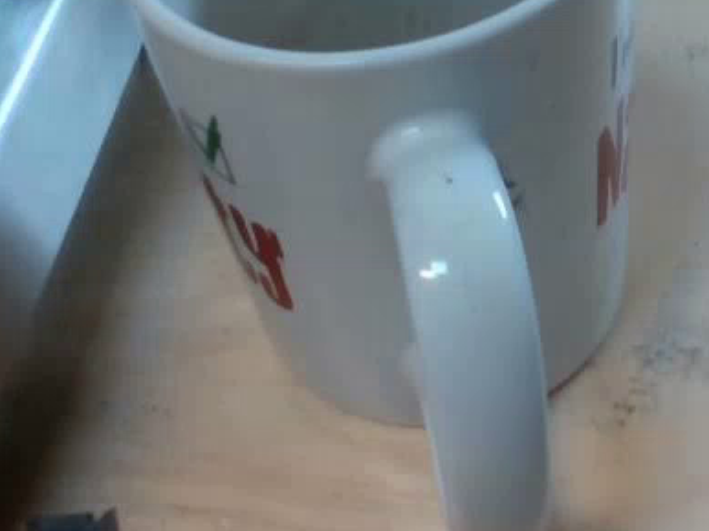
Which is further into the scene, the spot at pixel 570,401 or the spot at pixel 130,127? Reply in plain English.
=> The spot at pixel 130,127 is more distant.
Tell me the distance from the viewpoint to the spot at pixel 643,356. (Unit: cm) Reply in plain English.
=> Close to 22.9 centimeters.
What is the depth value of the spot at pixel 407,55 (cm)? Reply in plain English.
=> About 15.7 centimeters from the camera.
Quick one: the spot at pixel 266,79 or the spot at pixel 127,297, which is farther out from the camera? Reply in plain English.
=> The spot at pixel 127,297 is further.
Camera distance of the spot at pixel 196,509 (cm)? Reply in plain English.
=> It's about 22.4 centimeters away.
